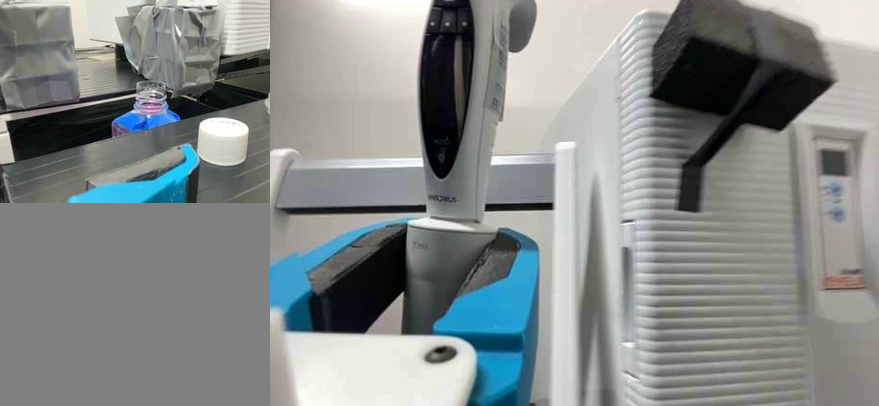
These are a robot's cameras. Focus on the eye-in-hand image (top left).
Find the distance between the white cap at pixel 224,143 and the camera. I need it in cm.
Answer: 20.5 cm
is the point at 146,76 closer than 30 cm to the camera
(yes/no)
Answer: no
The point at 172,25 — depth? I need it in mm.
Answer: 399 mm
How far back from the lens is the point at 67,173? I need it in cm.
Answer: 21.5 cm
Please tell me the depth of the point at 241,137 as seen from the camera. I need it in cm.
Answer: 20.5 cm
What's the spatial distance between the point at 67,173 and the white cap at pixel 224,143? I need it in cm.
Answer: 12.0 cm
